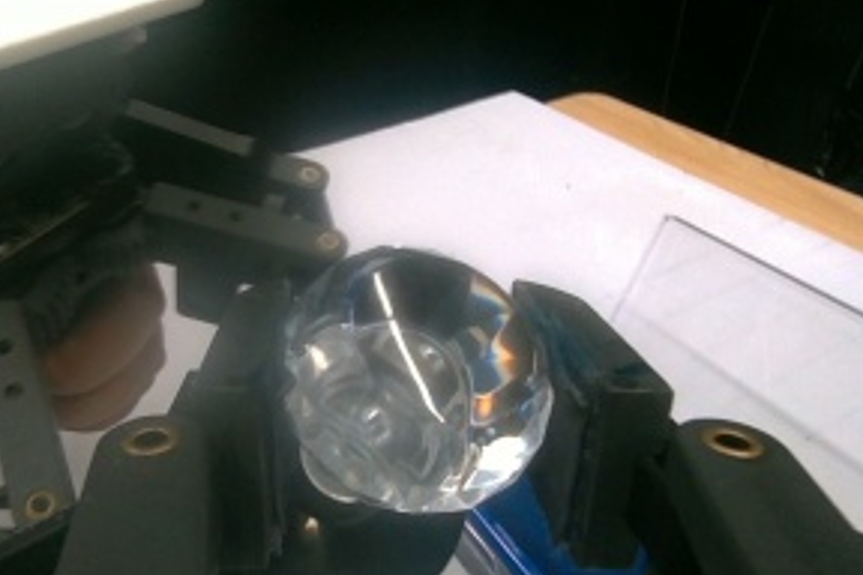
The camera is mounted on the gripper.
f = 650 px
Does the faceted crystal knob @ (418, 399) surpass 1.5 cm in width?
yep
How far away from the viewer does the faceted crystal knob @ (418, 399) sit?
8.5 cm
